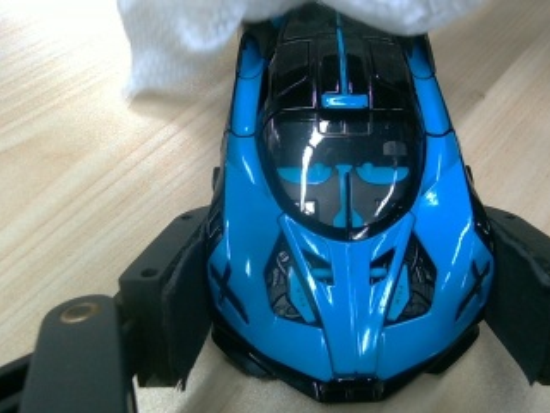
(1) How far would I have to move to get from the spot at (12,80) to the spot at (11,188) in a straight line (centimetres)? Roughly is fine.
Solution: I'd say 5 centimetres.
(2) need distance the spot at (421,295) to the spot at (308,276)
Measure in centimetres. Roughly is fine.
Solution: About 2 centimetres.
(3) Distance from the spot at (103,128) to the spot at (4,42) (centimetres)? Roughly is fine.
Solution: Looks like 7 centimetres.
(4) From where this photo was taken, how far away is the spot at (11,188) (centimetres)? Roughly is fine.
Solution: About 13 centimetres from the camera.
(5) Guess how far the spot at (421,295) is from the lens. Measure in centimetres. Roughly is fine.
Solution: Close to 7 centimetres.
